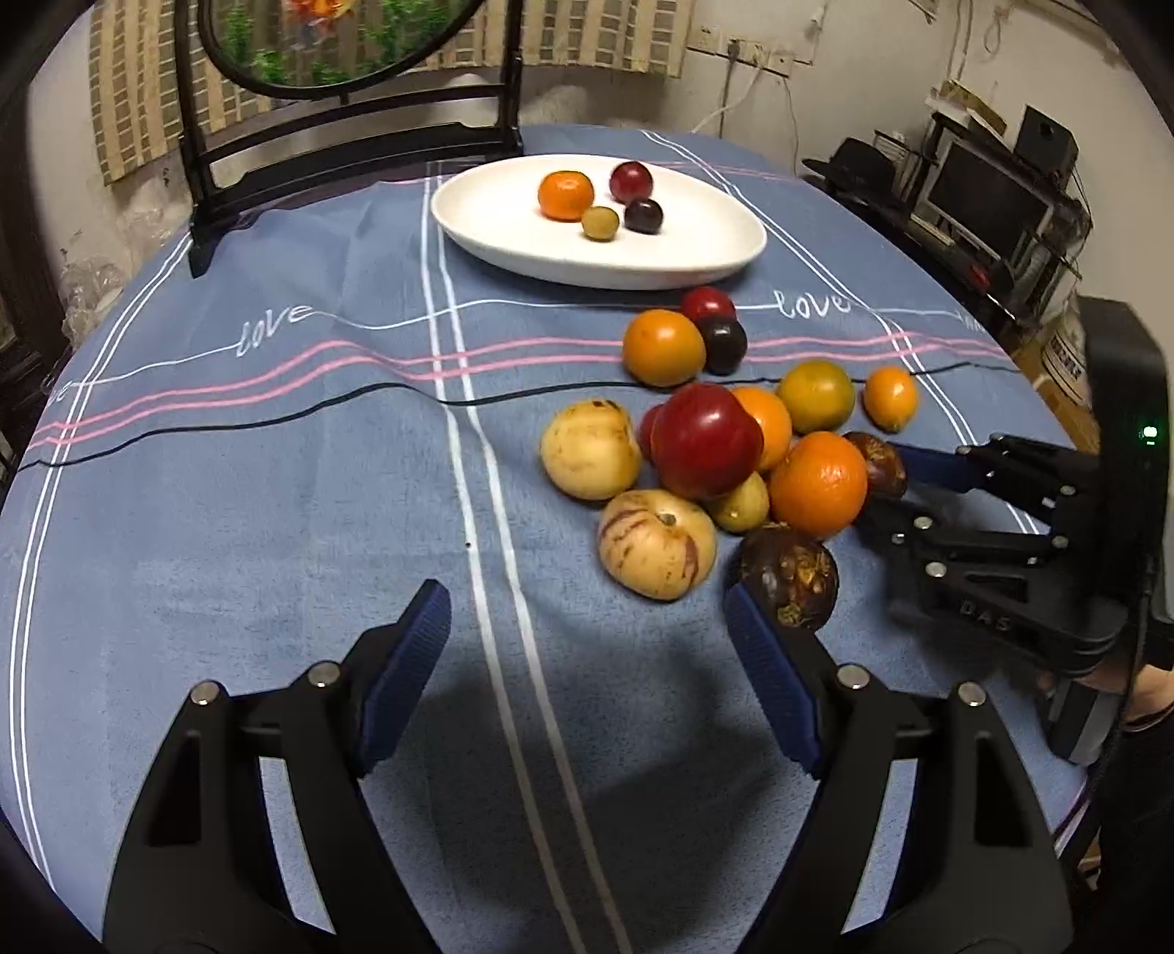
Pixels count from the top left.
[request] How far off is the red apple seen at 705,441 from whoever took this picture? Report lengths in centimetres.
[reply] Looks like 13.9cm.
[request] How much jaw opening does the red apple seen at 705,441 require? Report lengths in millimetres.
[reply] About 38mm.
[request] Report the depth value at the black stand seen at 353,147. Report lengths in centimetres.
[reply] Estimated at 32.7cm.
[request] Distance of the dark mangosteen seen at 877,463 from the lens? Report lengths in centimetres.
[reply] 16.8cm from the camera.
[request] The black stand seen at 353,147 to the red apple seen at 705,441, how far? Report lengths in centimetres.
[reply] Somewhere around 45.8cm.
